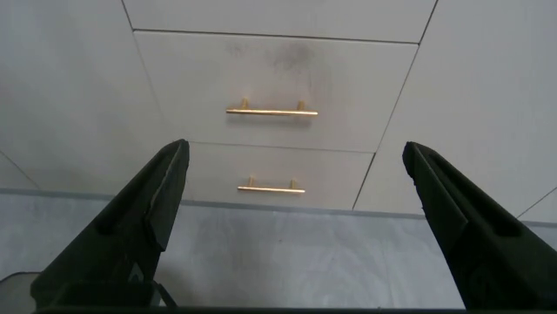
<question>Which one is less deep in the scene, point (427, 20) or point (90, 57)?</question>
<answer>Point (427, 20).</answer>
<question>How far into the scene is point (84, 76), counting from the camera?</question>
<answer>44.6cm.</answer>
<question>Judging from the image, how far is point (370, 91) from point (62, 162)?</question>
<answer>65.8cm.</answer>
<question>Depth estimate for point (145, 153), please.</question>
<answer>59.4cm.</answer>
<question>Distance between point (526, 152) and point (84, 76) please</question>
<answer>80.6cm.</answer>
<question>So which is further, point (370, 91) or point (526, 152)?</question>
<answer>Point (526, 152).</answer>
